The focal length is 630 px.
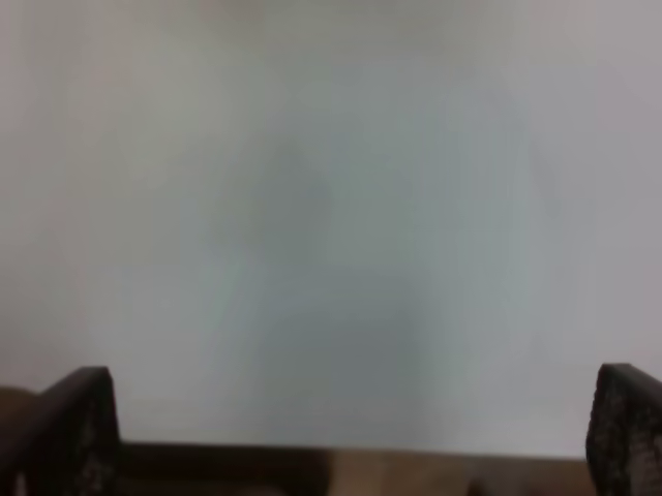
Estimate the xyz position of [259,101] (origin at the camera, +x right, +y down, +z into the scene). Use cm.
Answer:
(-4.0, -8.0, 34.1)

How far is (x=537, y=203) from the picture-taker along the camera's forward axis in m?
0.329

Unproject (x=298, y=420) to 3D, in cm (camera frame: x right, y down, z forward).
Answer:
(-1.7, 8.5, 31.5)

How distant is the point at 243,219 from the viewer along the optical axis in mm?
331

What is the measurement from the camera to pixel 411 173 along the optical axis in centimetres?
33.3

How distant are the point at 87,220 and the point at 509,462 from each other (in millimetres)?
248

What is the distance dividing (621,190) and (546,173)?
0.039 metres

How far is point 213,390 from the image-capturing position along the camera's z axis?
1.042 ft

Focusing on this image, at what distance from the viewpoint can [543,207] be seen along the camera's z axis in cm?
32.9

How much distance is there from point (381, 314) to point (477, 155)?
0.323 ft

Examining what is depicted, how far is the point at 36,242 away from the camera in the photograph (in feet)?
1.089

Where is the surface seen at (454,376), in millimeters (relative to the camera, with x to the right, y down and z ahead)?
(61, 64, 318)

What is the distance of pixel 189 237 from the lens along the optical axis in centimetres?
33.0

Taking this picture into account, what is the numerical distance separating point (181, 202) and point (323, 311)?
95 mm

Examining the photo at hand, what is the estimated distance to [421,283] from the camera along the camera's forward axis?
324 mm

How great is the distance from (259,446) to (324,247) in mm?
105

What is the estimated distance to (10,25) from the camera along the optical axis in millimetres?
351

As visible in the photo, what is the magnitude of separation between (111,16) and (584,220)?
0.277m
